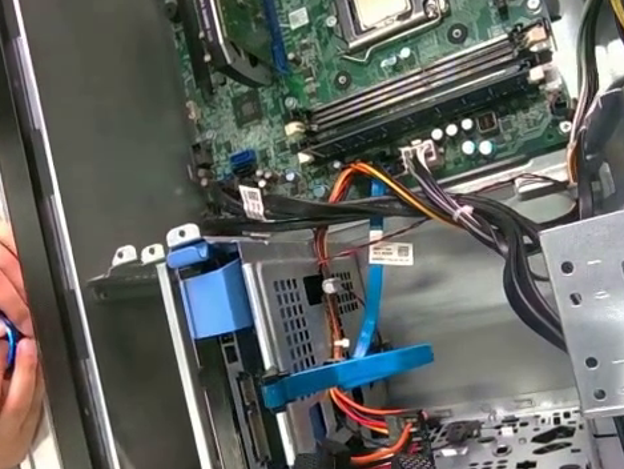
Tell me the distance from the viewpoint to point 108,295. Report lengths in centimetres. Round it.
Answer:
About 28 centimeters.
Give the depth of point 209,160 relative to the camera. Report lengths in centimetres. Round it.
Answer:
About 39 centimeters.
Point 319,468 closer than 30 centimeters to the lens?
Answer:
Yes.
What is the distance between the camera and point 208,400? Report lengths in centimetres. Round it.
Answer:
About 23 centimeters.
